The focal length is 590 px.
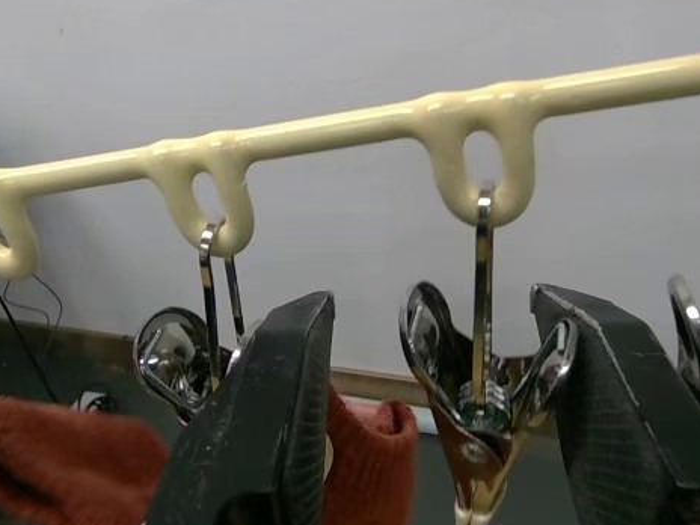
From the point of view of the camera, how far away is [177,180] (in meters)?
0.118

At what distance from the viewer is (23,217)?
0.422 feet

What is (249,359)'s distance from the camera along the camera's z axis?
7.6cm

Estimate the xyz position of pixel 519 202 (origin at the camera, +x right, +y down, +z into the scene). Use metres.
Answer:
(0.030, -0.011, 0.103)

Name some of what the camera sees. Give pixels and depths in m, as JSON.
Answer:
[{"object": "empty clip", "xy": [478, 405], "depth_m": 0.097}]

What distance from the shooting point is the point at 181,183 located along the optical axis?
0.389ft

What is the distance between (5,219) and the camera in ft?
0.414

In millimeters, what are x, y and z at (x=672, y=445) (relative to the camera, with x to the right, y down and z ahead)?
(34, 19, 61)

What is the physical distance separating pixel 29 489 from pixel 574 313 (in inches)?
4.53

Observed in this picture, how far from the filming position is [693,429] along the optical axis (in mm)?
62

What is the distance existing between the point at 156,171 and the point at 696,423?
3.98 inches

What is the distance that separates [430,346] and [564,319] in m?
0.022

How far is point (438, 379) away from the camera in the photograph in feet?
0.324

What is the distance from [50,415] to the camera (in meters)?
0.138
